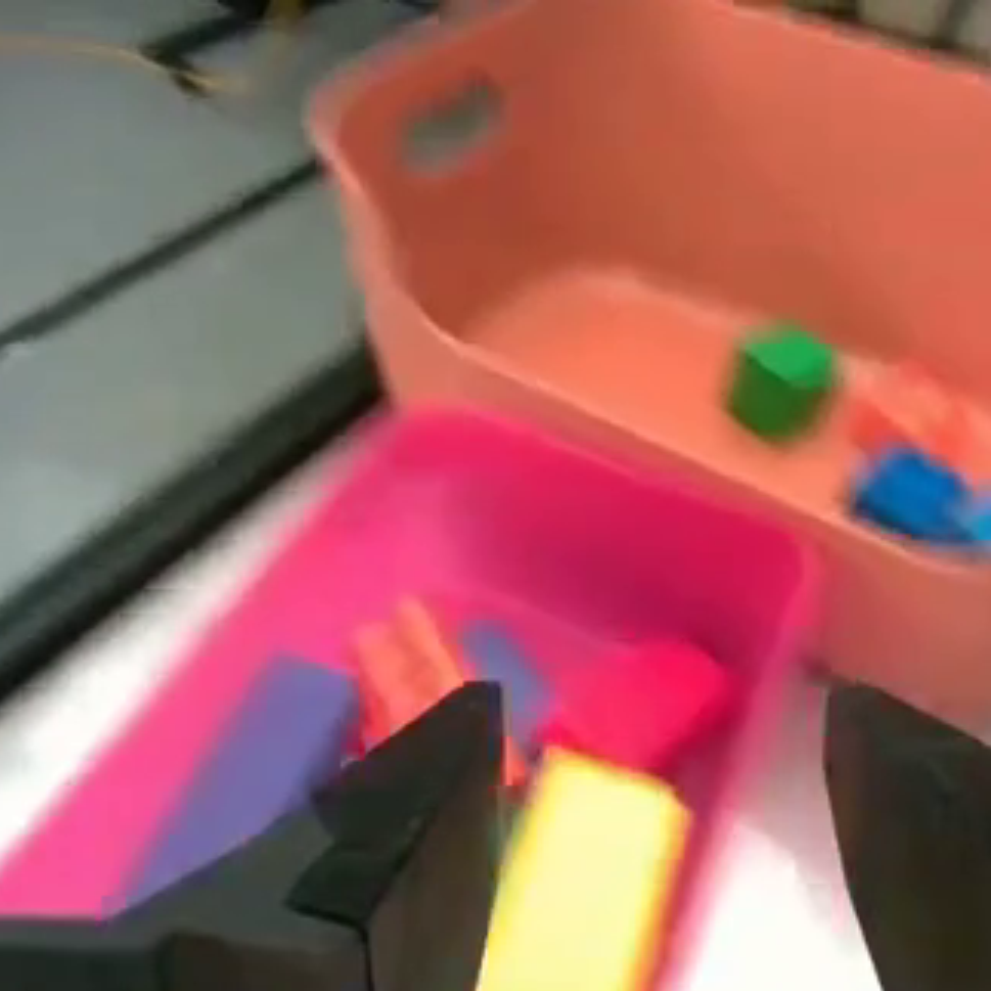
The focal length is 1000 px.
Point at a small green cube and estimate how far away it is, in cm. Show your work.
Pixel: (786, 363)
Opposite edges: (755, 430), (804, 331)
Apparent size = √((804 − 755)² + (430 − 331)²) = 110 px
True size ≈ 4.0 cm
Depth = focal length × true size / apparent size = 1000 × 4.0 / 110 = 36.4 cm
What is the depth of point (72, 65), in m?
2.31
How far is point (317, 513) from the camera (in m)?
0.25
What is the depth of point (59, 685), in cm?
28.7
